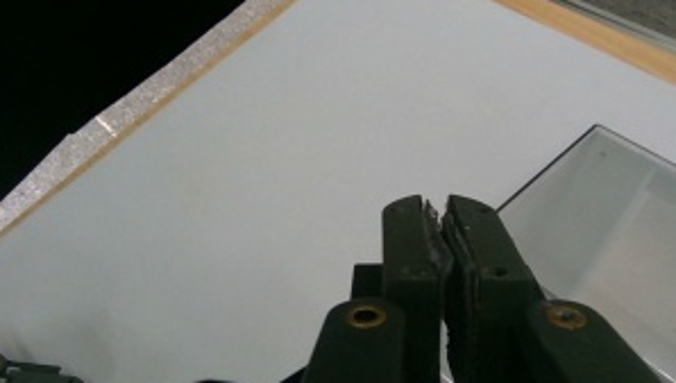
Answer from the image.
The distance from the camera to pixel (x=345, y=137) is 0.333 m.
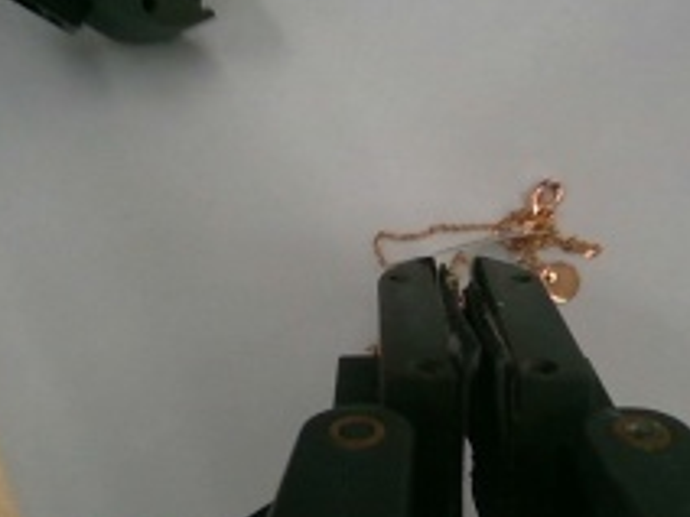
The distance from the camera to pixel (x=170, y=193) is 0.142 m.
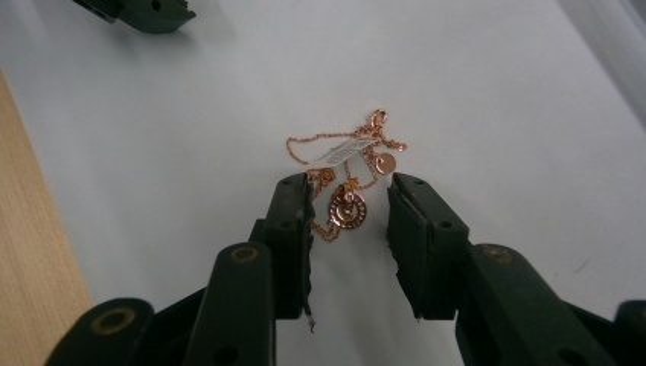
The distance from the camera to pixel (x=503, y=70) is 0.118 m.
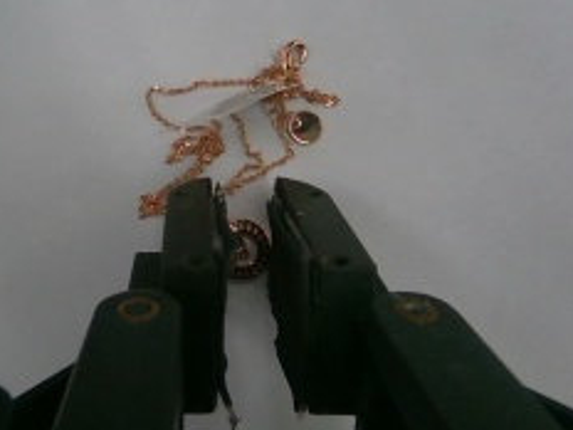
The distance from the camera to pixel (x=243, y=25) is 0.117 m.
